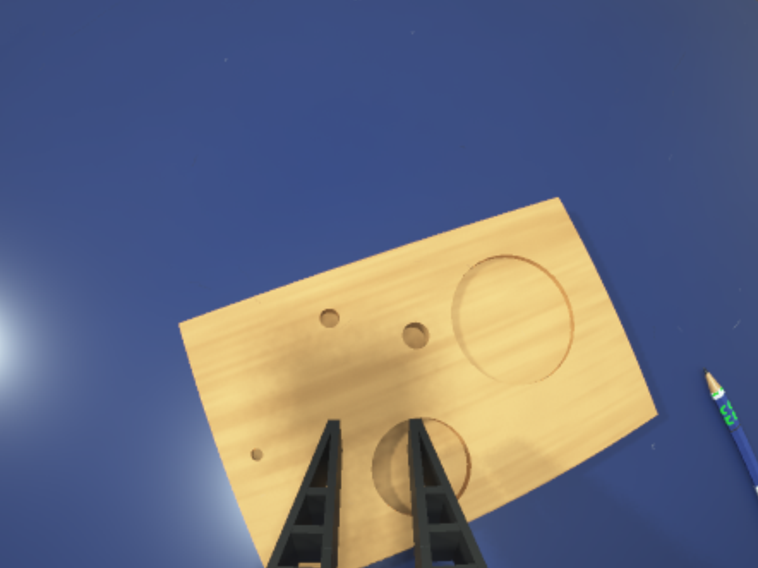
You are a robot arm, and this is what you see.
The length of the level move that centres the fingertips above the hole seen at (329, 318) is 0.045 m.
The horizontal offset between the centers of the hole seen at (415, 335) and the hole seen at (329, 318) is 0.032 m.
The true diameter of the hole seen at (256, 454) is 0.004 m.
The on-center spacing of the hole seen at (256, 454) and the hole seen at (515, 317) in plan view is 0.110 m.
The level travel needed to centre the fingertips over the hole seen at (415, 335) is 0.041 m.
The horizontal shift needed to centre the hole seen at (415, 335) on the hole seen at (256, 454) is 0.072 m.
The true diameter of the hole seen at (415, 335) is 0.010 m.
